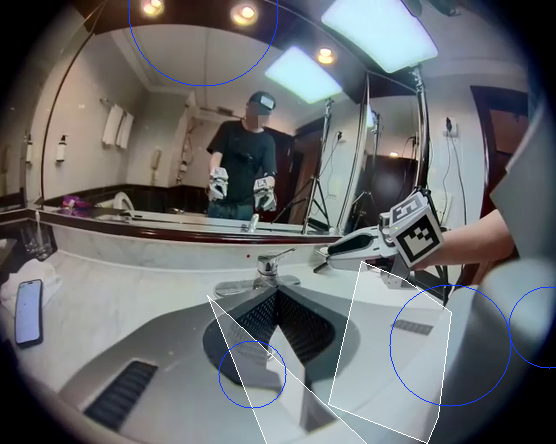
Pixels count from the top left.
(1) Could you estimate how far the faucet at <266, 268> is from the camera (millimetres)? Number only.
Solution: 325
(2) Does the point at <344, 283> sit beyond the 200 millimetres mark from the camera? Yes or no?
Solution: yes
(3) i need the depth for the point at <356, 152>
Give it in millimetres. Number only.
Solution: 840
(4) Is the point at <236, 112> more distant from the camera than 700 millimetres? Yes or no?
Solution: yes
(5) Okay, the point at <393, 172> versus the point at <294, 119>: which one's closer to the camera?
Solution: point at <393, 172>
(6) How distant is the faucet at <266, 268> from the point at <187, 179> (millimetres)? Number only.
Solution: 2082
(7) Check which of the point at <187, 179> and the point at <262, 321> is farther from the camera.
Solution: point at <187, 179>
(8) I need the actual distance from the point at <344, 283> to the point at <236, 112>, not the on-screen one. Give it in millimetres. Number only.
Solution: 2328
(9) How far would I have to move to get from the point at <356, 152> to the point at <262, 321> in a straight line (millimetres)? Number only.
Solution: 1154
